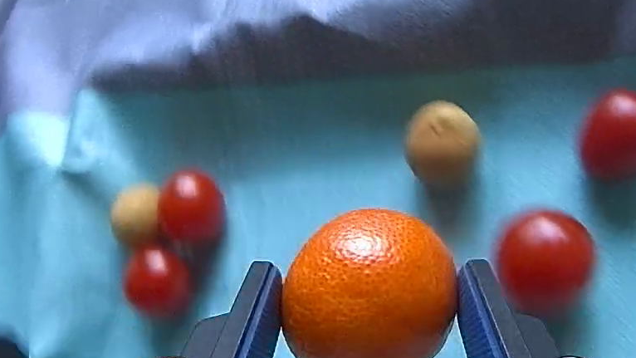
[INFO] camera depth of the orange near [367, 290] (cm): 10
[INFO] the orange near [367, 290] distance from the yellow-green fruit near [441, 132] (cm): 7
